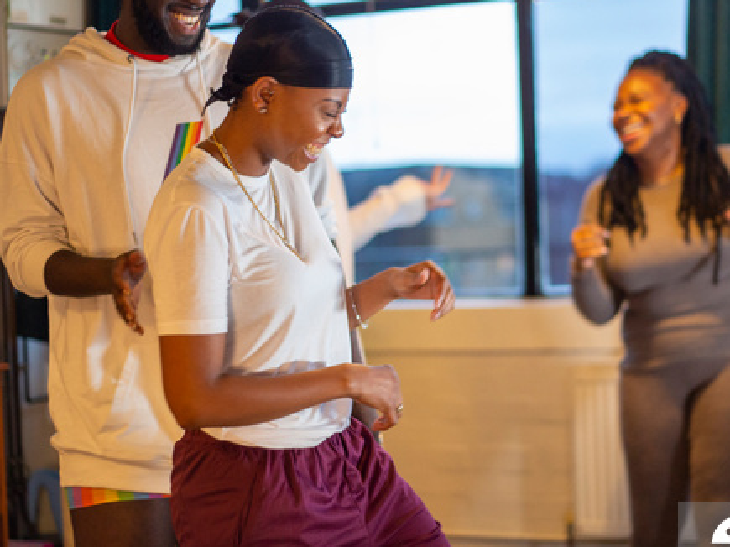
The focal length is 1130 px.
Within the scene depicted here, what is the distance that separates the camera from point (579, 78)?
11.7 ft

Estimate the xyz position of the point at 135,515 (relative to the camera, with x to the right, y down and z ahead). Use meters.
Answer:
(-0.35, 0.37, 1.72)

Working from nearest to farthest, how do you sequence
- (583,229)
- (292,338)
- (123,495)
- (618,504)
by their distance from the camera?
(292,338), (123,495), (583,229), (618,504)

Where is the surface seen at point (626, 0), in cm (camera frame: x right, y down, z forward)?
(81, -84, 348)

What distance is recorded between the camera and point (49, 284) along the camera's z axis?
173 centimetres

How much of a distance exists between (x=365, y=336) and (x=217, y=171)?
2132 mm

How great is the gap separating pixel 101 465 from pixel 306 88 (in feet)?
2.28

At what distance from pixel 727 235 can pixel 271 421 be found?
1554mm

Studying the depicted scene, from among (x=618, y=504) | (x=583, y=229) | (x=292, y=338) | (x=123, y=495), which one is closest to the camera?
(x=292, y=338)

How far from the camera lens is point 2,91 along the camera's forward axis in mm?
3643

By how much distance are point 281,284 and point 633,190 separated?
4.96ft

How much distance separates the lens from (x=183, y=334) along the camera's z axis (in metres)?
1.33

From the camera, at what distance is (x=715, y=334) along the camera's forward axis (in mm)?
2577

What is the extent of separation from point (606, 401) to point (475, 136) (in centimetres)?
102

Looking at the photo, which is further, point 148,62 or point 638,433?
point 638,433

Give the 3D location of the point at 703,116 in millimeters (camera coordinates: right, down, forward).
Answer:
(810, -375, 2684)

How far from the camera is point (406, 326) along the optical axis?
11.4 ft

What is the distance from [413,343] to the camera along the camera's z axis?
3463mm

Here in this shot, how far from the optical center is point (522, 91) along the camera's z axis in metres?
3.59

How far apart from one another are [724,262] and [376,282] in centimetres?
126

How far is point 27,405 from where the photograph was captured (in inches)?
154

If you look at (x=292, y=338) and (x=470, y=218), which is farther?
(x=470, y=218)

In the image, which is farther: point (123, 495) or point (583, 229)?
point (583, 229)
